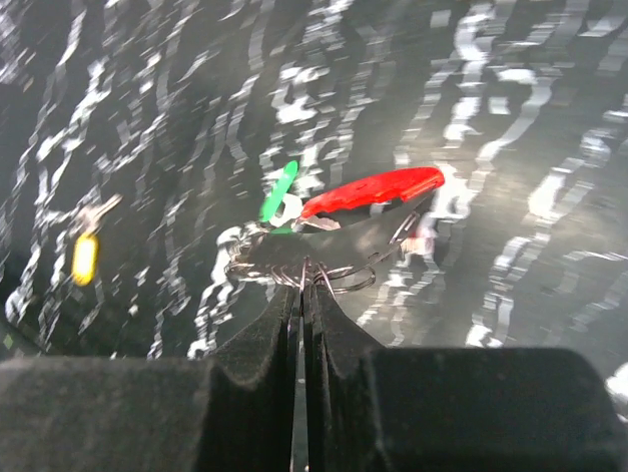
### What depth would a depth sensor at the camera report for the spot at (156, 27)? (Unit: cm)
32 centimetres.

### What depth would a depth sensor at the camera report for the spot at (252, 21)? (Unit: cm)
30 centimetres.

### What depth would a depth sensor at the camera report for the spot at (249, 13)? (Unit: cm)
30 centimetres.

